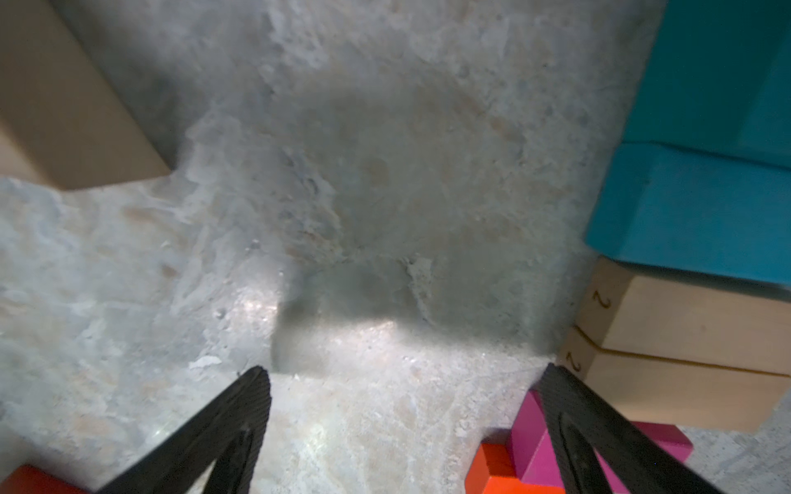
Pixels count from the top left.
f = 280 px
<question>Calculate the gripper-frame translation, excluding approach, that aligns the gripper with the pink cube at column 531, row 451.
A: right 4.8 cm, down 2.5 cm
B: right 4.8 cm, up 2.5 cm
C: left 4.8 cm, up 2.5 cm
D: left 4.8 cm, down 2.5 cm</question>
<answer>A: right 4.8 cm, down 2.5 cm</answer>
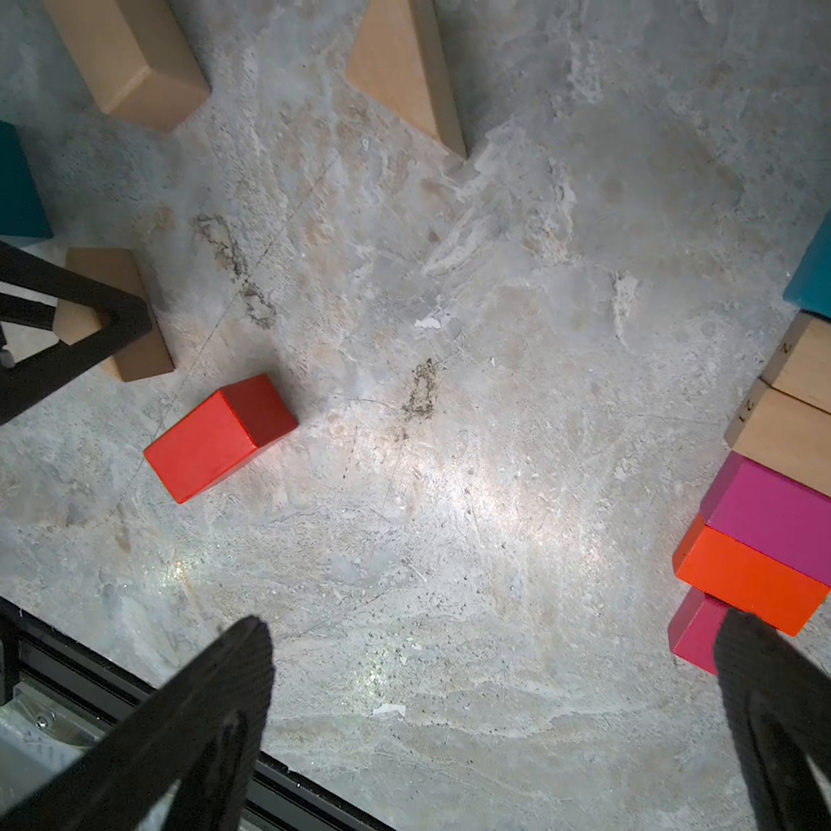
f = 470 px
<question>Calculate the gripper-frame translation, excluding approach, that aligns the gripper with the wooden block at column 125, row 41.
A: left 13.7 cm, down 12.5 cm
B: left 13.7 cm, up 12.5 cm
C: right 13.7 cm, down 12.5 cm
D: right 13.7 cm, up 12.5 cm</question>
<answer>B: left 13.7 cm, up 12.5 cm</answer>
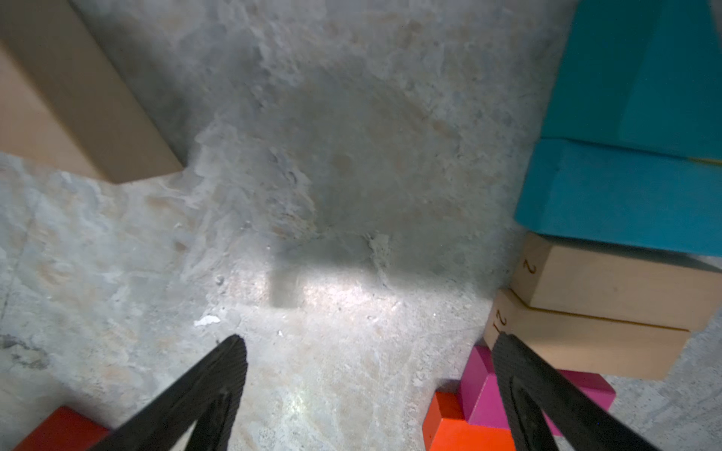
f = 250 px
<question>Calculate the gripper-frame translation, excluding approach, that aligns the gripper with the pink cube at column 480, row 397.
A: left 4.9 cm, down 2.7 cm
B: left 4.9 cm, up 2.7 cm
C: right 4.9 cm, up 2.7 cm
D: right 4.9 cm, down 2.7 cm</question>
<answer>D: right 4.9 cm, down 2.7 cm</answer>
